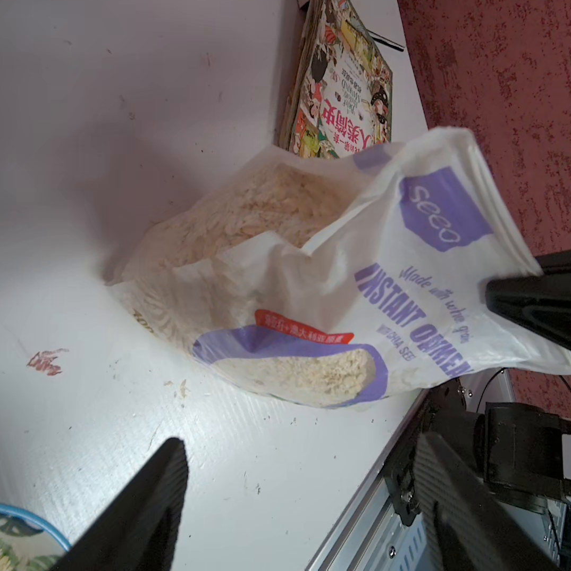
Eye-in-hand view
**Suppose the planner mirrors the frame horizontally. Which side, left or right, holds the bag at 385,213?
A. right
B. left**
B

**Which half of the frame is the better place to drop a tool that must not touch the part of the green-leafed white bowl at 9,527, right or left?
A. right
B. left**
A

